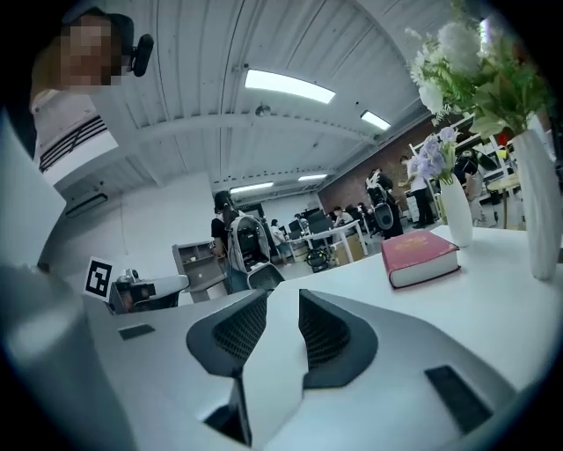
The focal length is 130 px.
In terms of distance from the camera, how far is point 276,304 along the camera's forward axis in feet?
1.37

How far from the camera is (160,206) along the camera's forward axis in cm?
205.1

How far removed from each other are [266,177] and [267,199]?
2.661ft

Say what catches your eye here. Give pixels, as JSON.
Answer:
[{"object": "flower vase", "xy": [455, 211]}, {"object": "red book", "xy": [420, 258]}]

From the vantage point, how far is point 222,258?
2050mm

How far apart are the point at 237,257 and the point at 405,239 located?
1.00 metres

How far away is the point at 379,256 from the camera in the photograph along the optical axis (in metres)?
0.45

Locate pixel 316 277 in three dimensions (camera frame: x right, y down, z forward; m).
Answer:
(0.147, 0.223, 0.532)

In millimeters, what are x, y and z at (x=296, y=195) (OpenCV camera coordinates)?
(558, -1134, 5044)

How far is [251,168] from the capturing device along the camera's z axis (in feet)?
10.64

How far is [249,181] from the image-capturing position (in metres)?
3.65

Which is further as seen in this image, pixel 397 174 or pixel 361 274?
pixel 397 174

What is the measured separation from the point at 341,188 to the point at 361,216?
2.11m

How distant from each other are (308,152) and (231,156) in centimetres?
204.7

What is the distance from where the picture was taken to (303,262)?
379.6cm

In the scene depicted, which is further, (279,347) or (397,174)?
(397,174)

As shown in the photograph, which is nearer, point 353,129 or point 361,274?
point 361,274

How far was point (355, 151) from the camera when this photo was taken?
384.9 centimetres
